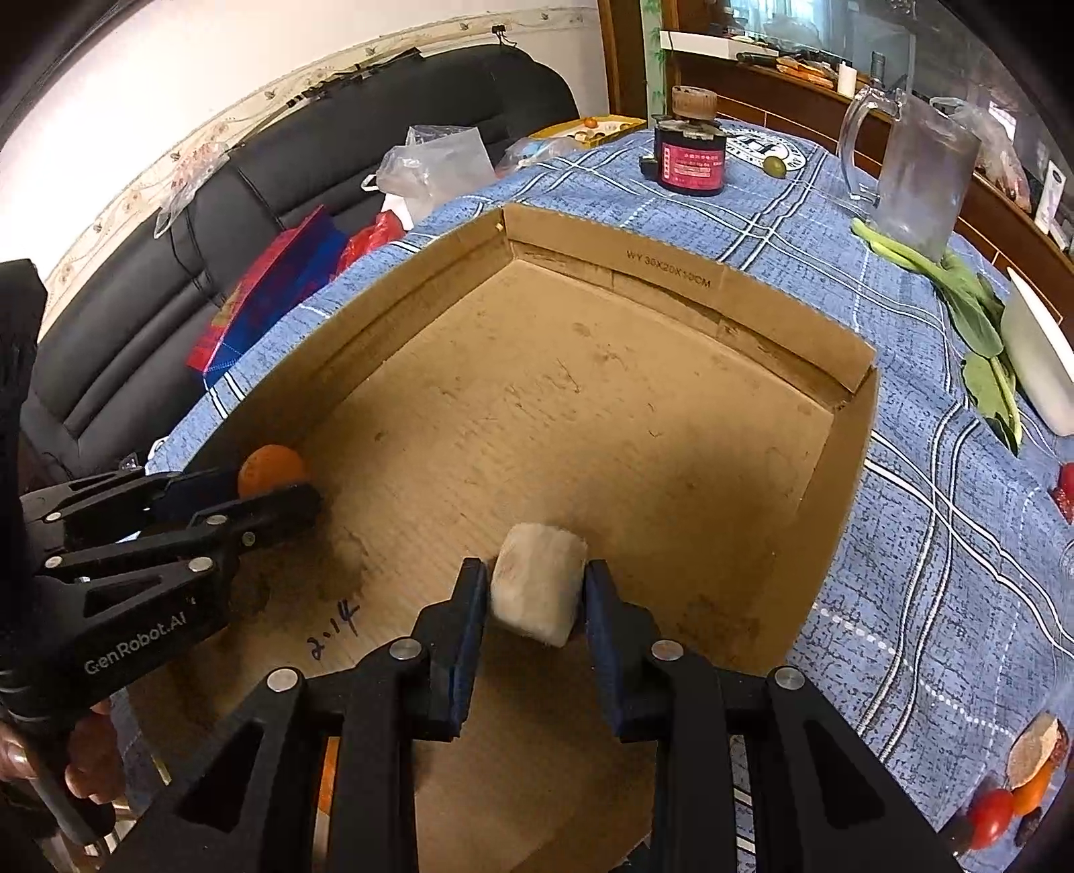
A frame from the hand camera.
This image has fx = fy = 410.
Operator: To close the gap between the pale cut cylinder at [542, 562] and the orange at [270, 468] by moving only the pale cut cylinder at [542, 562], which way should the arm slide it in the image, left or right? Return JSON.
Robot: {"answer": "left"}
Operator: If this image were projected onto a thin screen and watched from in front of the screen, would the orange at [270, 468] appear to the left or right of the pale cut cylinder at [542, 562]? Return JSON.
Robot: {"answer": "left"}
